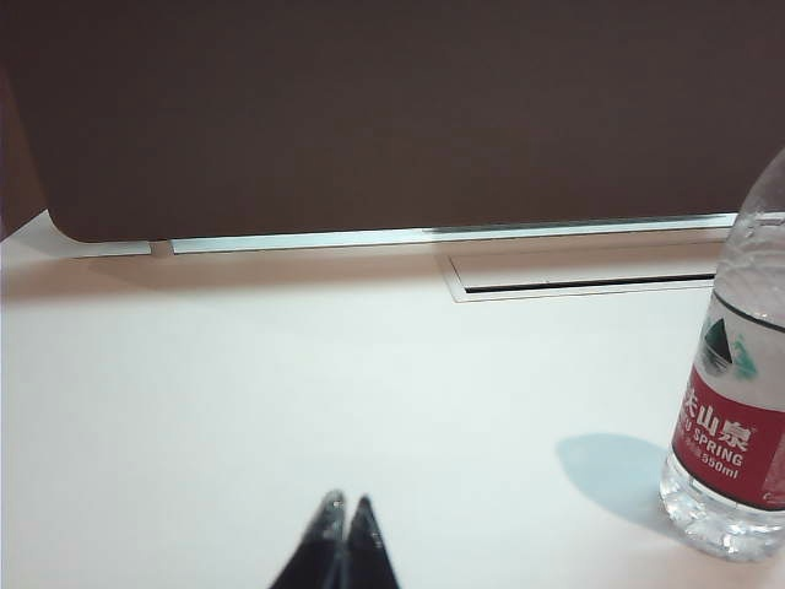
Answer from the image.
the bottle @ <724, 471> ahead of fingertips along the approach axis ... 0.124 m
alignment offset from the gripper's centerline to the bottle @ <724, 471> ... right: 0.157 m / down: 0.118 m
